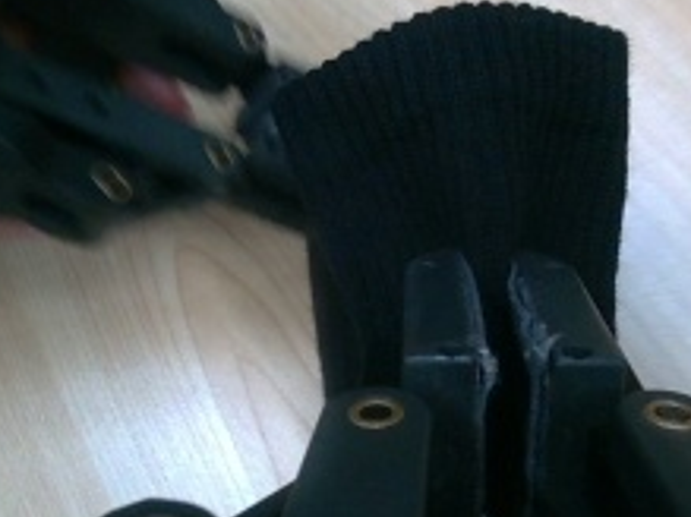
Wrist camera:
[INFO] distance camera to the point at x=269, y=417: 17.8 cm
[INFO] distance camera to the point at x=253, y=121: 16.1 cm
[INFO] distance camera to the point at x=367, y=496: 6.0 cm
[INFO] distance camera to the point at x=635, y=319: 16.7 cm
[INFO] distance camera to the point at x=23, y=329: 20.2 cm
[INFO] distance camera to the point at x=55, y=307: 20.3 cm
